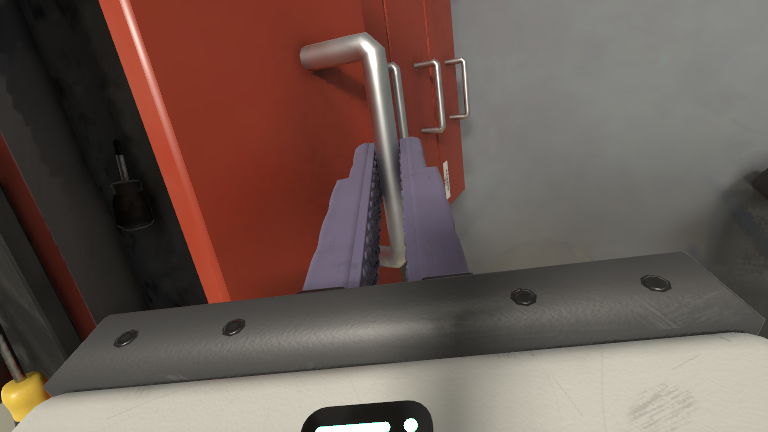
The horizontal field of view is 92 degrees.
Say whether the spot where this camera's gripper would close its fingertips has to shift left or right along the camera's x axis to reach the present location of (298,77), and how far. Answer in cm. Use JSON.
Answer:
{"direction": "left", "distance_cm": 4.6}

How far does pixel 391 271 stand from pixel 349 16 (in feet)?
0.564

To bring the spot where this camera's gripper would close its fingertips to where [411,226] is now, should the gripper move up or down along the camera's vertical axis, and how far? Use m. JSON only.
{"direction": "down", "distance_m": 0.034}

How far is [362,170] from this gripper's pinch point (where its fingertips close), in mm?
43

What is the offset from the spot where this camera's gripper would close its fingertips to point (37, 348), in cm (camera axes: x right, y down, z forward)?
(-24.1, 12.1, 4.8)

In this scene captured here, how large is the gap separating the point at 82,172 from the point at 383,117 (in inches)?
17.15

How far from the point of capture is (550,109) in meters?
0.832

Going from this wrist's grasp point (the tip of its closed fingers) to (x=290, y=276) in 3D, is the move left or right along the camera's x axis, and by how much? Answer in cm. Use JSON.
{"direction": "left", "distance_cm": 5.0}

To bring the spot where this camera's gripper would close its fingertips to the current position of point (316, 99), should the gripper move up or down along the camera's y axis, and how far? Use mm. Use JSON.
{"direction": "up", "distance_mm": 31}

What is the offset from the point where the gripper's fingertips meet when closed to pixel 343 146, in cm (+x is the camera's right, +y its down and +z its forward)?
(-2.8, -1.0, 1.2)

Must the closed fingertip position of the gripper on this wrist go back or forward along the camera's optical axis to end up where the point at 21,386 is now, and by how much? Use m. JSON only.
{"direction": "forward", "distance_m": 0.051}

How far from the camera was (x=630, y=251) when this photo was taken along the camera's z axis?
863 mm

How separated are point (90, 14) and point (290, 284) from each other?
0.340 metres

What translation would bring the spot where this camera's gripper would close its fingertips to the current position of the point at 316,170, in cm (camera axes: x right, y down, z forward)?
(-4.0, 0.6, -0.8)

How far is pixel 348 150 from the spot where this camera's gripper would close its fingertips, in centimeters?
3.1

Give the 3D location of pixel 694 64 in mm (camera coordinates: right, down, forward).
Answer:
(581, -283, 693)

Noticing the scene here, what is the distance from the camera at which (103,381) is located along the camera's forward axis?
69mm

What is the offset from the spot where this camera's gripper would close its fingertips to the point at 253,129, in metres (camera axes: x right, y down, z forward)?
(-0.060, -0.007, -0.046)

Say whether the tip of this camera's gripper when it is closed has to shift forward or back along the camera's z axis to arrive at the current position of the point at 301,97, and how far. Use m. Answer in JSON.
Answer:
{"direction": "back", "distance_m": 0.020}

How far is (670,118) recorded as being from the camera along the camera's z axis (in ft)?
2.423
